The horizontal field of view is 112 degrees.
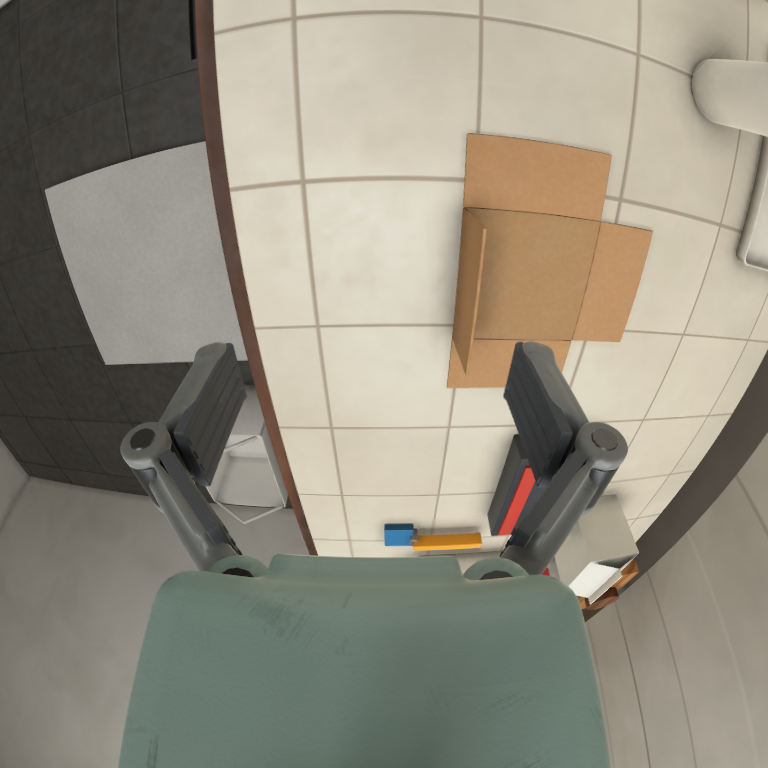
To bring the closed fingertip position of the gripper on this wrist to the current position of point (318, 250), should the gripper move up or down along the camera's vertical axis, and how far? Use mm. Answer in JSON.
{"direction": "up", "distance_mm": 119}

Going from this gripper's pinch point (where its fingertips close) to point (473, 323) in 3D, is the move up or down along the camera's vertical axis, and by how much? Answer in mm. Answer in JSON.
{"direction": "up", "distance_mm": 45}

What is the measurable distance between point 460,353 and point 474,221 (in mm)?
130

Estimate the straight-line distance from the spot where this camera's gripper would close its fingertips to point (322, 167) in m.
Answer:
0.247

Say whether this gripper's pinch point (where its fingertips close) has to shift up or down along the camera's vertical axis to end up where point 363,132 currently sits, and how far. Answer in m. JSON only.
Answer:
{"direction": "up", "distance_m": 0.203}

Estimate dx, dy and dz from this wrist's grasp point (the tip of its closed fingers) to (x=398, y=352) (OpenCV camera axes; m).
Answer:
(0.019, -0.028, 0.285)

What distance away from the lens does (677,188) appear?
0.286 m

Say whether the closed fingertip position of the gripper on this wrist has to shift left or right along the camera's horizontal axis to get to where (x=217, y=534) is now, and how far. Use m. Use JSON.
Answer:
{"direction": "left", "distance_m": 0.032}

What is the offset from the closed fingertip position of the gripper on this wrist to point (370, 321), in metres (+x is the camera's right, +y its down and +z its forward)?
(-0.010, -0.058, 0.261)

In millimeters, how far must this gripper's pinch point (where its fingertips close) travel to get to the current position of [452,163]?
250

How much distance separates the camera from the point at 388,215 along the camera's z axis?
327 millimetres

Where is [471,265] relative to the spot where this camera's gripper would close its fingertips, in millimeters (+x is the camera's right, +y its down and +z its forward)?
(76, -93, 174)

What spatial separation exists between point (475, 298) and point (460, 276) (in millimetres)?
54

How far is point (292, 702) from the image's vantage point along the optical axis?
1.49 inches

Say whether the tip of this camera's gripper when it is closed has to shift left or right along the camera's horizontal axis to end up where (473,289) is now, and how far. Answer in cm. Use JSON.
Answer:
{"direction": "right", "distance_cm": 7.7}

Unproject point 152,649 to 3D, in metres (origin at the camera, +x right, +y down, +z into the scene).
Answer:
(-0.034, 0.039, 0.041)

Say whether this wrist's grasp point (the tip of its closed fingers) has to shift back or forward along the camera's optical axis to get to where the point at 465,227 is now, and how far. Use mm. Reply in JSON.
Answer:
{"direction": "forward", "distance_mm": 182}

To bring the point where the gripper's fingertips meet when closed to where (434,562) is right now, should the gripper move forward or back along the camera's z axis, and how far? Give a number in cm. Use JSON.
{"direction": "back", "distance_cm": 7.6}

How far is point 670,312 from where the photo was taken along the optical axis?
0.378 meters
